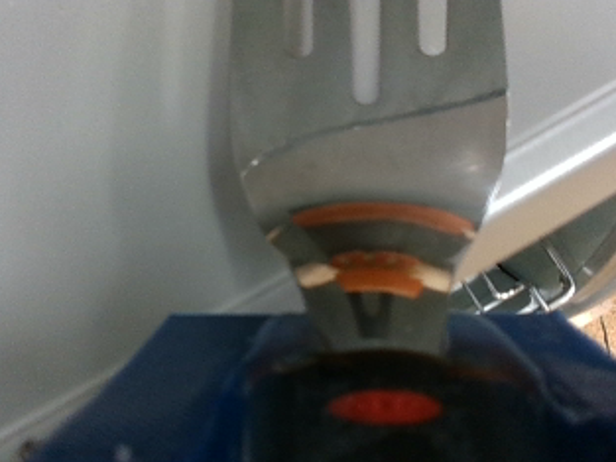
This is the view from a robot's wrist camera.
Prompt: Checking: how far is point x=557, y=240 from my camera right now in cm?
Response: 22.4

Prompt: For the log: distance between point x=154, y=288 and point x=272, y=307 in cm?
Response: 2.2

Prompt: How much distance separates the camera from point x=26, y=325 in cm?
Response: 11.1

